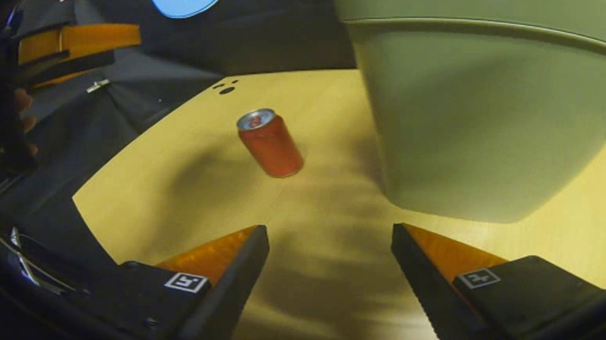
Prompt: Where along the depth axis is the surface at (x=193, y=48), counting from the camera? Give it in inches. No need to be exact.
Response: Approximately 26 in.

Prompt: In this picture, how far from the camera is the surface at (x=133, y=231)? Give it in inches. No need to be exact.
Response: Estimated at 15 in.

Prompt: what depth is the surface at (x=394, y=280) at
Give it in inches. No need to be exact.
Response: 9 in.

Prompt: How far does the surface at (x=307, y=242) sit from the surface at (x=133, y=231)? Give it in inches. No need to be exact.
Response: Approximately 14 in.

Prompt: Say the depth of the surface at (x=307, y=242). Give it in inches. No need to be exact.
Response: Approximately 11 in.

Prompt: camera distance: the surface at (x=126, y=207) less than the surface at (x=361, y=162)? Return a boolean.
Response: False

